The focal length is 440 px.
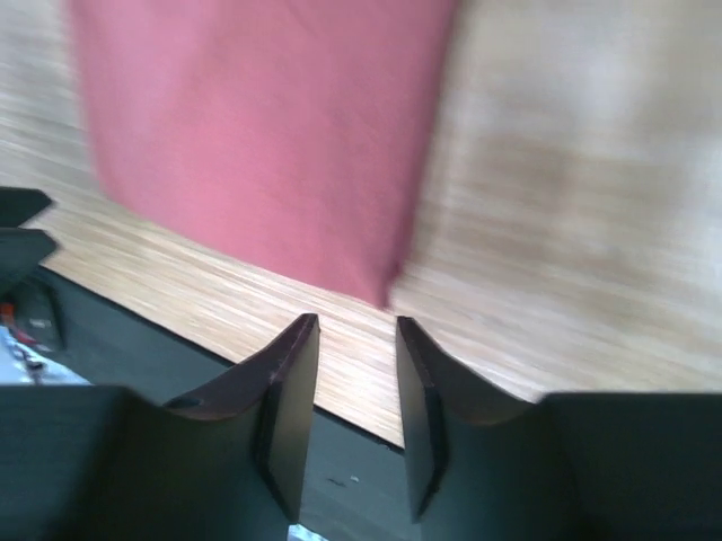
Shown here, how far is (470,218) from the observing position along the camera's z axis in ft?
0.552

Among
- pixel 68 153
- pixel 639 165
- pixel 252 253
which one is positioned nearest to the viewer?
pixel 639 165

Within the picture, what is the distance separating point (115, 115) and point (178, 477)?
0.253 meters

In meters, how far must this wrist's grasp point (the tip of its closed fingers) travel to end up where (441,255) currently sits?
0.052

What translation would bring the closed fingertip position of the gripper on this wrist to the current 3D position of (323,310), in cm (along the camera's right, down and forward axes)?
(-1.7, 0.3, 7.7)

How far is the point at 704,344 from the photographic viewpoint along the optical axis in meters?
0.143

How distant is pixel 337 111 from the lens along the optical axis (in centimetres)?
17.4

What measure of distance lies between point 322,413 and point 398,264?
0.116 meters

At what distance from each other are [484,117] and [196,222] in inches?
6.15

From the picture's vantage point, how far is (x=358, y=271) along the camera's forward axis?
0.193 metres

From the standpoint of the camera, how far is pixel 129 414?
0.034 m

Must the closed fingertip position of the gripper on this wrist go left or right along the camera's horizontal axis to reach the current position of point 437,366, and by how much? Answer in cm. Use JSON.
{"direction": "right", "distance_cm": 1.9}

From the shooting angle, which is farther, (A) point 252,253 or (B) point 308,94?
(A) point 252,253

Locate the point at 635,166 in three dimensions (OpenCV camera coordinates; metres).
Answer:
(0.084, -0.032, 0.135)

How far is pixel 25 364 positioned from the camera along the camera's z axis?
18.09 inches

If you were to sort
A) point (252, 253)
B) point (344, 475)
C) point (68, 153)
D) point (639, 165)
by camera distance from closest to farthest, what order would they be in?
point (639, 165) < point (252, 253) < point (344, 475) < point (68, 153)

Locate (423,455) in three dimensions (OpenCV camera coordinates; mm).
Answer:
(8, 26, 61)

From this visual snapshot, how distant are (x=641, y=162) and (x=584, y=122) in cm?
2.1

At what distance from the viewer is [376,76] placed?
0.535 ft

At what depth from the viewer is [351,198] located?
0.599 feet

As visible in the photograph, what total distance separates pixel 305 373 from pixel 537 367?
11.9cm

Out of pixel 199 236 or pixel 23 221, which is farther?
pixel 23 221

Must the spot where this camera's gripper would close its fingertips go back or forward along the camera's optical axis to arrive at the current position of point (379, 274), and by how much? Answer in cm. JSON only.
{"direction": "forward", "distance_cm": 4.1}

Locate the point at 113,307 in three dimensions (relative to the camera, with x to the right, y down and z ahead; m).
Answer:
(-0.191, 0.028, 0.336)

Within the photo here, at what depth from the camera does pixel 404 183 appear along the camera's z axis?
0.171 metres

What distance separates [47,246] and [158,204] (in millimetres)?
58
